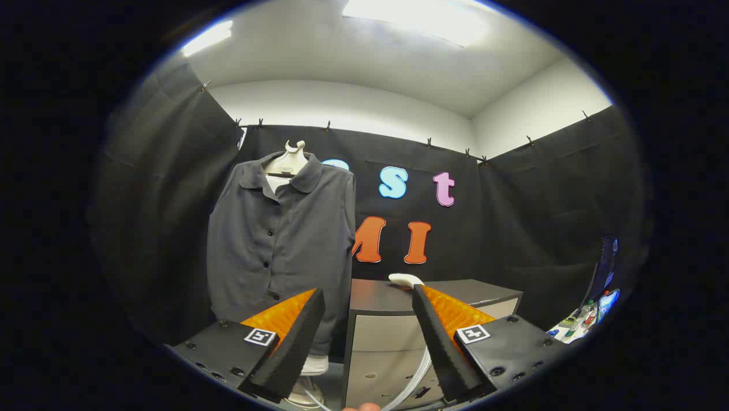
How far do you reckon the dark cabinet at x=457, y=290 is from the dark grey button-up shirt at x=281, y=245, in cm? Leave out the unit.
58.3

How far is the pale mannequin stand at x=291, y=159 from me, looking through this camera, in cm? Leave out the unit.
56.3

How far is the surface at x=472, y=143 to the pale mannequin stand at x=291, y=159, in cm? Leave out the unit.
263.7

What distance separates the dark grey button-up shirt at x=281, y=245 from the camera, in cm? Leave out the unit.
45.1

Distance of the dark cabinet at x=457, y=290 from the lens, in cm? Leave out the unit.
53.1

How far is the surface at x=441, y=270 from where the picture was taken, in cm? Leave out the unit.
119.2

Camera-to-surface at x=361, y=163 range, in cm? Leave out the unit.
129.2

